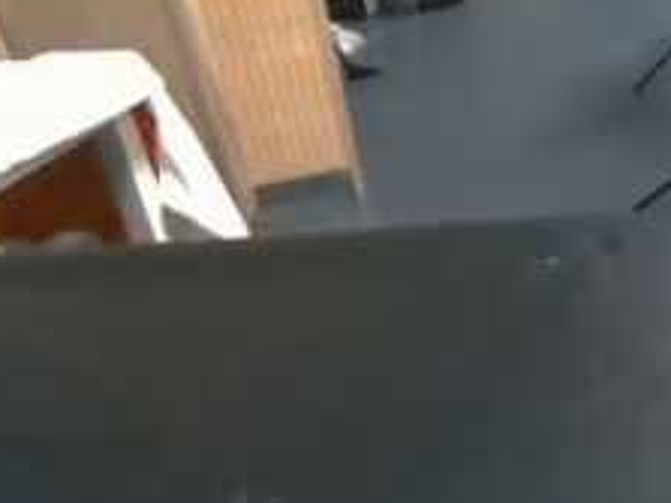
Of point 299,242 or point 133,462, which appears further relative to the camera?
point 299,242

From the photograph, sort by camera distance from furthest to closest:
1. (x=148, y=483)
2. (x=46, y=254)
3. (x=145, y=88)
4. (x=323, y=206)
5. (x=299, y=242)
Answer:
(x=323, y=206), (x=145, y=88), (x=46, y=254), (x=299, y=242), (x=148, y=483)

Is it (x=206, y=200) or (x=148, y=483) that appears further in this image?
(x=206, y=200)

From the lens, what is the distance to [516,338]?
46.9cm

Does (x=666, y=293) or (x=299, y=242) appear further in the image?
(x=299, y=242)

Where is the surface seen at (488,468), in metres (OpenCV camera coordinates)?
(0.060, 0.086, 0.388)

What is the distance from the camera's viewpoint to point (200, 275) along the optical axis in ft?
2.065

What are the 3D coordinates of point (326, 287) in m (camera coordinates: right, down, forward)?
(-0.003, 0.021, 0.573)

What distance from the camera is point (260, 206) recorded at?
9.913ft

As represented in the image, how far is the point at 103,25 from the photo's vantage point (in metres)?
2.393

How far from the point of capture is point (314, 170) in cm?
291.1

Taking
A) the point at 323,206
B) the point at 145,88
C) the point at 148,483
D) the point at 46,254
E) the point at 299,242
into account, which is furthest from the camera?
the point at 323,206

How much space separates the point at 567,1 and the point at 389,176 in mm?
1973

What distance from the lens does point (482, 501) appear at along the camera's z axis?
37.2 centimetres

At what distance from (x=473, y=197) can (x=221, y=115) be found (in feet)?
2.381

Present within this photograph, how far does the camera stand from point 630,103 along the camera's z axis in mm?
3130

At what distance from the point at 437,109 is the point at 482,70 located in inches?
16.40

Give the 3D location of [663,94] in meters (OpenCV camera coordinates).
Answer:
(1.059, -0.520, 3.144)

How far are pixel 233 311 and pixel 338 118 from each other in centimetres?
233.0

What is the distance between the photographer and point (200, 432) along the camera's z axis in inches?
18.58

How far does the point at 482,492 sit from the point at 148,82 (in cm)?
101.3

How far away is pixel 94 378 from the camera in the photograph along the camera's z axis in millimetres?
549

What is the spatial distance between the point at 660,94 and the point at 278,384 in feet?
9.609
